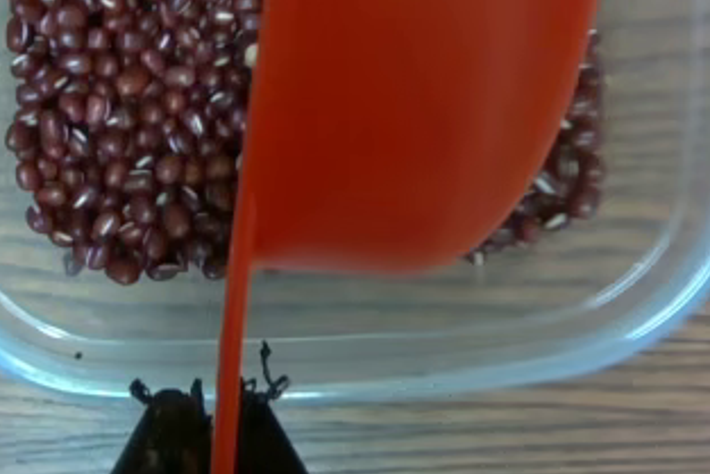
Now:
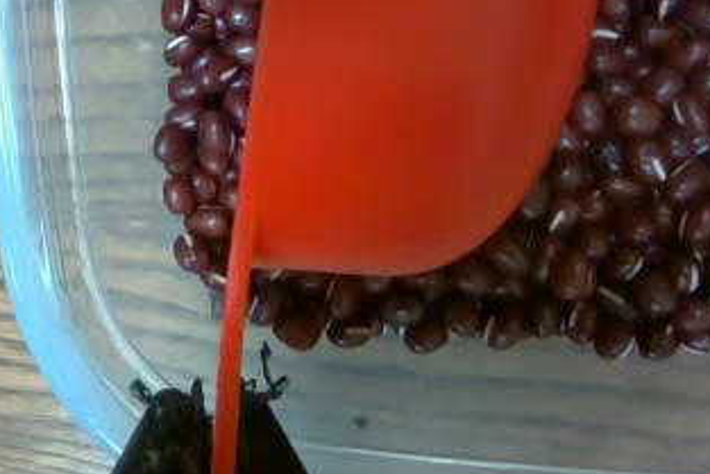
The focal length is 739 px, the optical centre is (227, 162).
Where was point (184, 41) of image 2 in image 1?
[25, 59]
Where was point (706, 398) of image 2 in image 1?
[436, 303]
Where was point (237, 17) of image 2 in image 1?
[66, 38]
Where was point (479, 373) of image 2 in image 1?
[276, 301]
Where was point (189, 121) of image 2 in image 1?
[32, 119]
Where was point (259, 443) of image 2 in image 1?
on the gripper
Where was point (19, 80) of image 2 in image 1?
out of view
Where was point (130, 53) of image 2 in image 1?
out of view
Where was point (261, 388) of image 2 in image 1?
on the gripper
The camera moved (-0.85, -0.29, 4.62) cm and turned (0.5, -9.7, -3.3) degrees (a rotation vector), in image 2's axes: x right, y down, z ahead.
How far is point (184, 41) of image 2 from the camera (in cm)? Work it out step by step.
In image 1: (25, 59)
Lens distortion: small
Without the rotation = (25, 59) rotated by (-0.5, 9.7, 3.3) degrees = (161, 61)
Disparity in x = 161 - 184 = -23 px
Pixels from centre = 161 - 227 = -66 px
Depth = (focal length * move right - pixels from centre * move ahead) / disparity = (739 * (-0.85) - (-66) * 4.62) / (-23) = (-628.15 - (-304.92)) / (-23) = -323.23 / (-23) = 14.1 cm
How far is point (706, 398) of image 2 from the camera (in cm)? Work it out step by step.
In image 1: (436, 303)
Lens distortion: small
Without the rotation = (436, 303) rotated by (-0.5, 9.7, 3.3) degrees = (570, 335)
Disparity in x = 570 - 706 = -136 px
Pixels from centre = 570 - 227 = 343 px
Depth = (focal length * move right - pixels from centre * move ahead) / disparity = (739 * (-0.85) - 343 * 4.62) / (-136) = (-628.15 - 1584.66) / (-136) = -2212.81 / (-136) = 16.3 cm
